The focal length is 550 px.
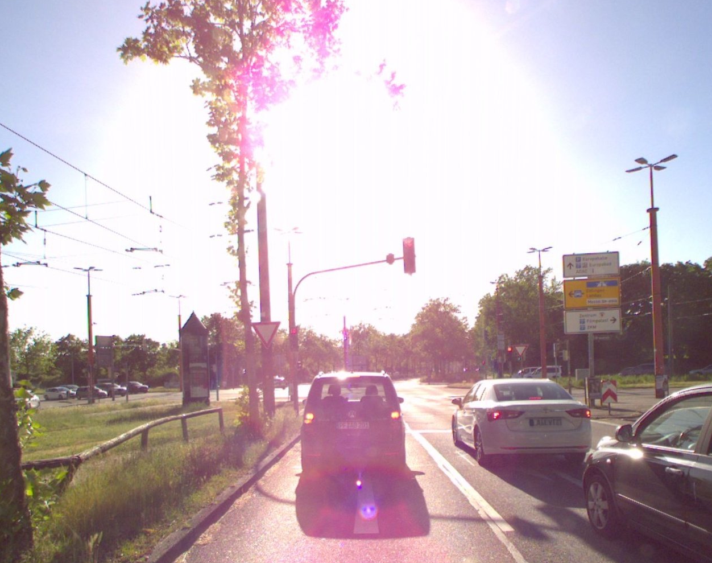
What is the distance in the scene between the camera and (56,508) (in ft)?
14.5

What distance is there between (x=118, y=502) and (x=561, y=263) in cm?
2133

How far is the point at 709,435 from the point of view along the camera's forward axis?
12.3 ft

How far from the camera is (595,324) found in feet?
74.9

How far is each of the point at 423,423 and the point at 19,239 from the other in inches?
570

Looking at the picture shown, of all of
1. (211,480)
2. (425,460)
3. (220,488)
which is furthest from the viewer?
(425,460)

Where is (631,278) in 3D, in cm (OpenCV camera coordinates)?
(3224, -10, 6637)

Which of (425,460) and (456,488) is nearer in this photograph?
(456,488)

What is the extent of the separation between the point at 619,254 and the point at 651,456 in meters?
20.7

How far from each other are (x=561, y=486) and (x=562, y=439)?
1313mm

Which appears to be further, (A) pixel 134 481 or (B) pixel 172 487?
(B) pixel 172 487

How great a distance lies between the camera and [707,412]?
381 cm

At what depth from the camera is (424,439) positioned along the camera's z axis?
42.2ft

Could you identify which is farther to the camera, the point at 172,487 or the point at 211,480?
the point at 211,480

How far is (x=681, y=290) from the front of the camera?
207 feet

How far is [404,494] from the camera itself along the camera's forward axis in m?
6.77

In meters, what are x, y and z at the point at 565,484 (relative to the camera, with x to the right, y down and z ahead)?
(2.84, 2.71, 7.22)

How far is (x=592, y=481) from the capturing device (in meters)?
5.26

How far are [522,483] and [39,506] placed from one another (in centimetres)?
601

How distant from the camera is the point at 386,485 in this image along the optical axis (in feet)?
24.5

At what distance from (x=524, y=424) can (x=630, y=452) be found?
13.3 ft

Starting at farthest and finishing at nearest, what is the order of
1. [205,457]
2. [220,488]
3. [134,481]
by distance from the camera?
1. [205,457]
2. [220,488]
3. [134,481]

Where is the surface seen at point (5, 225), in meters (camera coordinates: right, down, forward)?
(-2.73, -0.42, 4.36)
